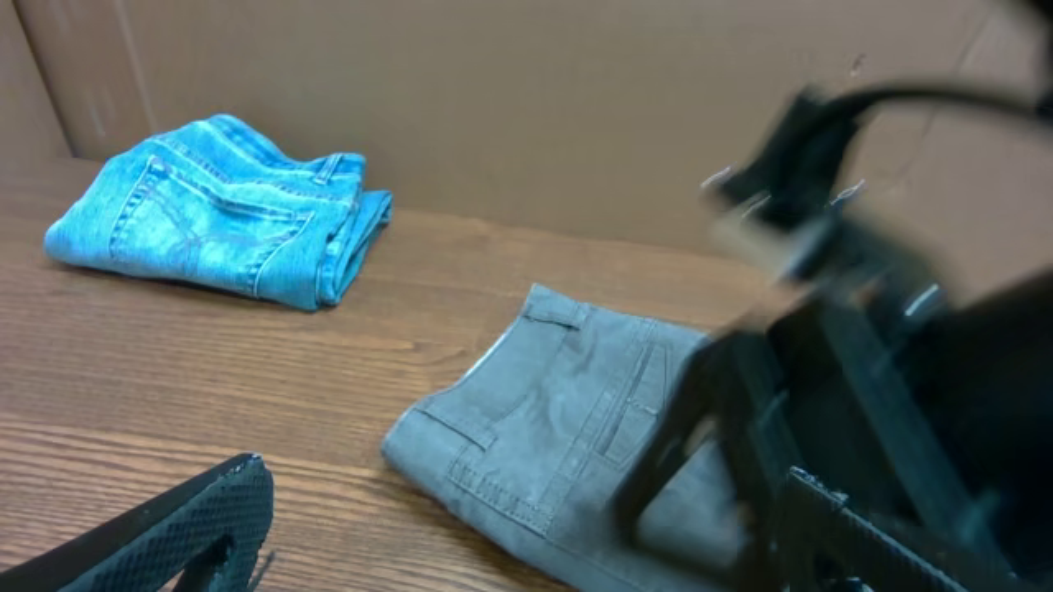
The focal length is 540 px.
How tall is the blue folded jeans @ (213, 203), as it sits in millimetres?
About 78mm.
